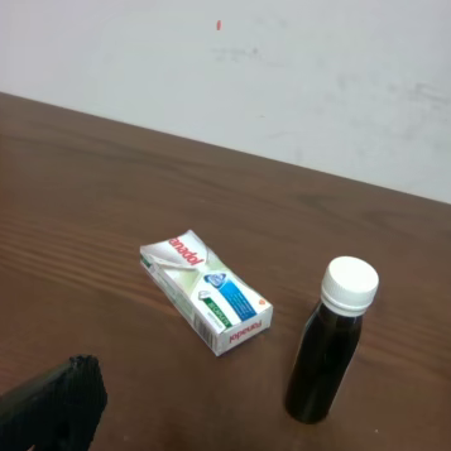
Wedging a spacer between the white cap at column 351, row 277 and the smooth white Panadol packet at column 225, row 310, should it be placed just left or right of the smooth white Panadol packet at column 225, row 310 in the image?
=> right
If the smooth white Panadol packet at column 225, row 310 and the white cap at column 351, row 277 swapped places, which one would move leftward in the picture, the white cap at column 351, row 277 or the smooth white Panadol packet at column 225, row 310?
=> the white cap
